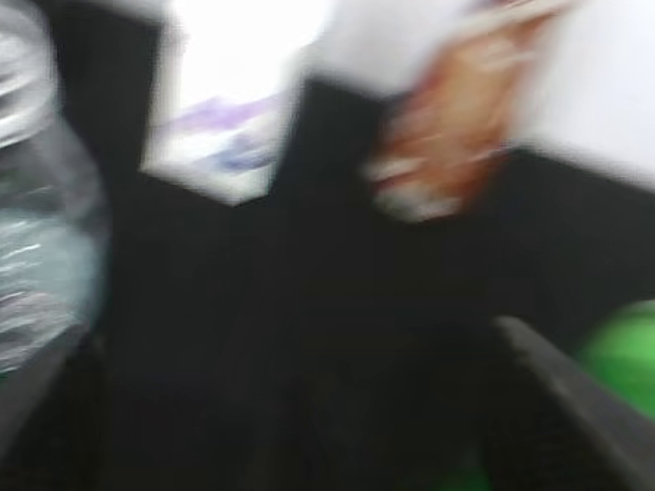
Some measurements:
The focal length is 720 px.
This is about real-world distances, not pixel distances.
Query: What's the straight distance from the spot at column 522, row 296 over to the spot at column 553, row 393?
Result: approx. 270 millimetres
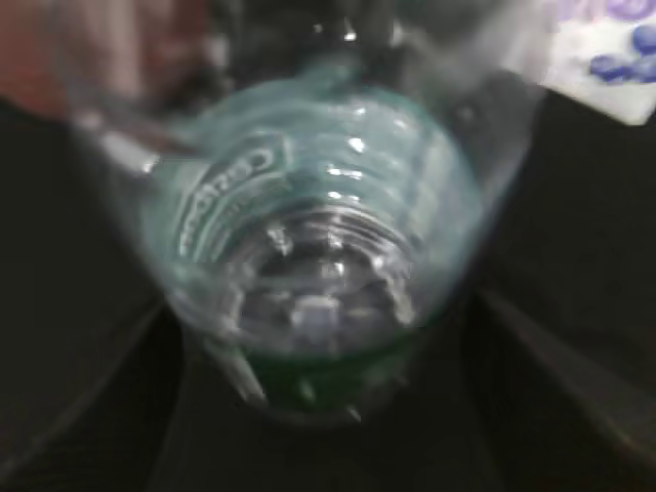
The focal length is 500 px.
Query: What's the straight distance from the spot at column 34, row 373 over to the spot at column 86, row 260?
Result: approx. 36 millimetres
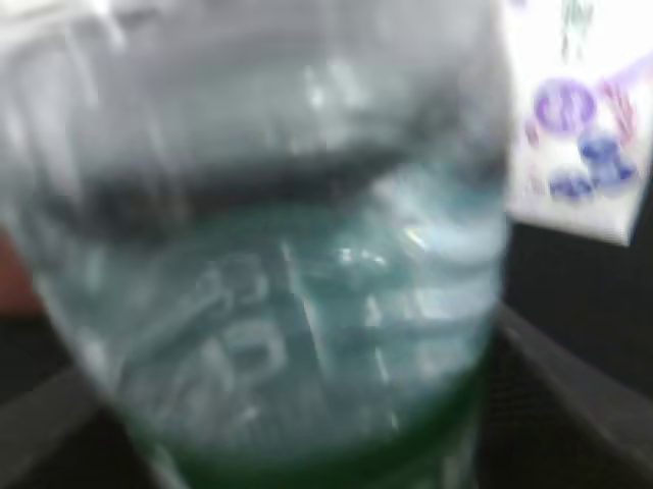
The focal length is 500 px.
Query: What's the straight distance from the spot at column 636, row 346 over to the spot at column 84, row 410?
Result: approx. 121 millimetres
